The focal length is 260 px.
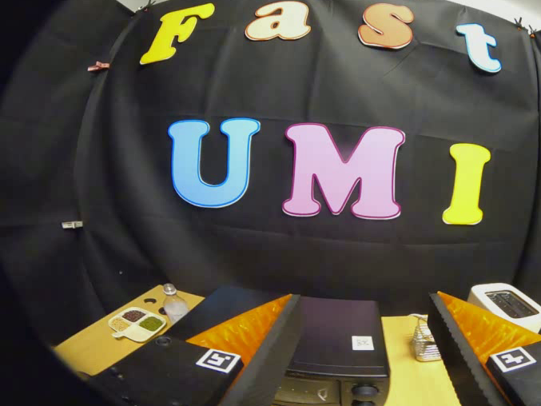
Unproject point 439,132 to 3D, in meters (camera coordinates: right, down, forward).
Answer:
(0.502, -0.255, 0.652)

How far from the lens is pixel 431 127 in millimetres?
657

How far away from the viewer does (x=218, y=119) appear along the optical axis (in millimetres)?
818

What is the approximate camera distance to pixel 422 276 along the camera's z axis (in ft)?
2.278

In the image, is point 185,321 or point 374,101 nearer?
point 185,321

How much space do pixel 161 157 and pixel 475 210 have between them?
43.05 inches

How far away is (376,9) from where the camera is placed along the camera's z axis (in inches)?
25.32

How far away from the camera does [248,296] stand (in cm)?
49.6

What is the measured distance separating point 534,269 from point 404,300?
1.770 feet

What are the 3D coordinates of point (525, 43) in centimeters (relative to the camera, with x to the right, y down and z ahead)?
(99.4, -82.5, 49.7)

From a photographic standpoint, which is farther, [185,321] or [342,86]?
[342,86]

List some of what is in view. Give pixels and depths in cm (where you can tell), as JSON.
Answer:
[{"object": "white divided tray", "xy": [137, 324]}, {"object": "white pop-up toaster", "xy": [507, 306], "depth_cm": 31.7}, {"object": "toaster oven", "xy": [336, 360], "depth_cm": 27.9}, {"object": "small clear bottle", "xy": [174, 303]}, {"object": "small wire basket", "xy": [423, 344]}]

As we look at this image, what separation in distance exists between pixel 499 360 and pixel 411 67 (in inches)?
35.79

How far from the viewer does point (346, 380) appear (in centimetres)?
23.7

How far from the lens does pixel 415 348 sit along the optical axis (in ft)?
1.417

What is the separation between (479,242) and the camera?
2.109ft

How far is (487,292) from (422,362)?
0.233 m

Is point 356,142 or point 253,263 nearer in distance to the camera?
point 356,142
